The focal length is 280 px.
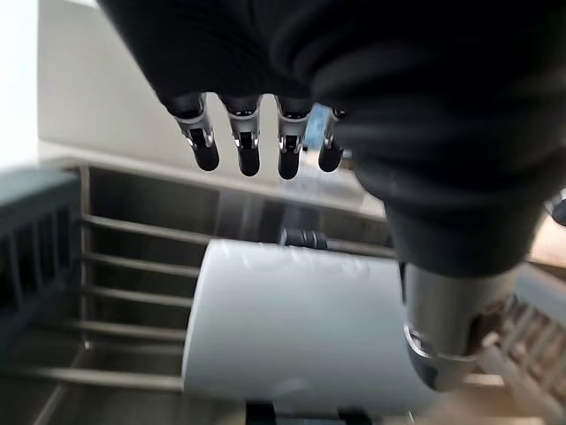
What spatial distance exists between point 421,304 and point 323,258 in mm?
75

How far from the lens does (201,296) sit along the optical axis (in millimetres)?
120

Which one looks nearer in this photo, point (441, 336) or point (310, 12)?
point (310, 12)

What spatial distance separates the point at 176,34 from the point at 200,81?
1.4cm

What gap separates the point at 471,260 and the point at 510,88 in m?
0.034

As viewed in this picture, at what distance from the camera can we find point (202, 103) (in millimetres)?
130

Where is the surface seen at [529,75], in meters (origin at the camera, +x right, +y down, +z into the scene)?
(0.035, -0.022, 0.040)

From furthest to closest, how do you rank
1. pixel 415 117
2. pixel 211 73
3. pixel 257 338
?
pixel 257 338 > pixel 211 73 > pixel 415 117

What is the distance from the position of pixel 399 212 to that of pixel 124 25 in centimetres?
7.6

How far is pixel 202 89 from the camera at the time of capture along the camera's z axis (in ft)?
0.261

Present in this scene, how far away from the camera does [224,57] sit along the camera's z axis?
0.221ft

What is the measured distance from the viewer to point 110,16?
0.206 ft

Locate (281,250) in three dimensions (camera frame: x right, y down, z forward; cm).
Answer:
(-0.4, 1.2, 14.9)

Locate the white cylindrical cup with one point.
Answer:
[293, 322]

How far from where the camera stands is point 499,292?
0.065m

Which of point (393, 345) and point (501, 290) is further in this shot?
point (393, 345)

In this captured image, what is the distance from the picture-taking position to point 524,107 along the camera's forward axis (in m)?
0.042

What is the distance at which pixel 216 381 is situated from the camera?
0.395 feet
